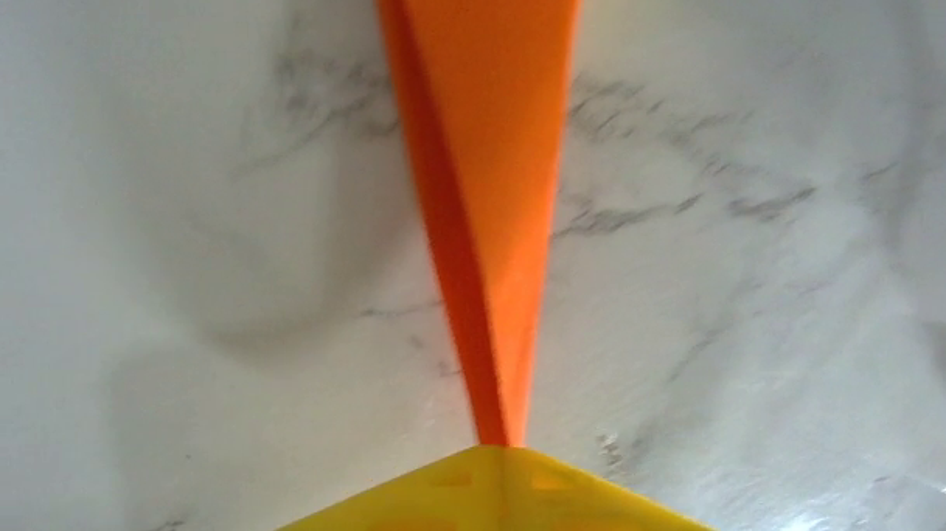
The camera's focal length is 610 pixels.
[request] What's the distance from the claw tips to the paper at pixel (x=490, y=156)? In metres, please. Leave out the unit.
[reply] 0.053
